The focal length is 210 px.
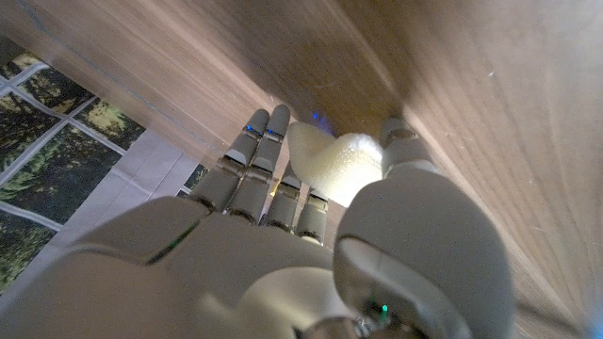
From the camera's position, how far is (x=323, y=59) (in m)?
0.128

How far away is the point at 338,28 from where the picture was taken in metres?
0.109

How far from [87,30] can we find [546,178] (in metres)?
0.450

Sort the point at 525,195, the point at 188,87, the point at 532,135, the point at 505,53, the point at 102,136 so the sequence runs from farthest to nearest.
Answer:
the point at 102,136, the point at 188,87, the point at 525,195, the point at 532,135, the point at 505,53

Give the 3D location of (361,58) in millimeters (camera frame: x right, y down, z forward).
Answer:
(31, -61, 117)

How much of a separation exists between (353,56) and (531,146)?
0.106 m

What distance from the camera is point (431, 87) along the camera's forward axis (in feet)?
0.365

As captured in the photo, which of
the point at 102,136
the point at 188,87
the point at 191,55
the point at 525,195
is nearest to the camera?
the point at 525,195

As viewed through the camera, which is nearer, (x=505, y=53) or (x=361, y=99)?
(x=505, y=53)

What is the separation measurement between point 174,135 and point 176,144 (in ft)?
0.303

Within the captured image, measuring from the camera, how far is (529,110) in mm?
99

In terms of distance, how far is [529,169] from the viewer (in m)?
0.123

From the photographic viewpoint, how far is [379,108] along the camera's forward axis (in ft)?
0.458

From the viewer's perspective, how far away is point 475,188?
0.159 meters

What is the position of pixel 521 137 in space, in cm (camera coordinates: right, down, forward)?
(11.4, -2.0, 11.0)

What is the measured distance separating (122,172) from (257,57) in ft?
1.897

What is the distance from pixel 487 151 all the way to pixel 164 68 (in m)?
0.306

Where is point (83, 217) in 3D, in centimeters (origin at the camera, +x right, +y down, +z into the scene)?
(-52.4, 9.0, 49.4)

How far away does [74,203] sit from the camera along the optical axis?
0.487 m

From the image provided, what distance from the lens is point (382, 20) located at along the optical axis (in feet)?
0.317

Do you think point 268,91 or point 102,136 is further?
point 102,136

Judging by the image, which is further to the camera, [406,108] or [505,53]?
[406,108]

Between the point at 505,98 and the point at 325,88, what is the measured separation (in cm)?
9.6
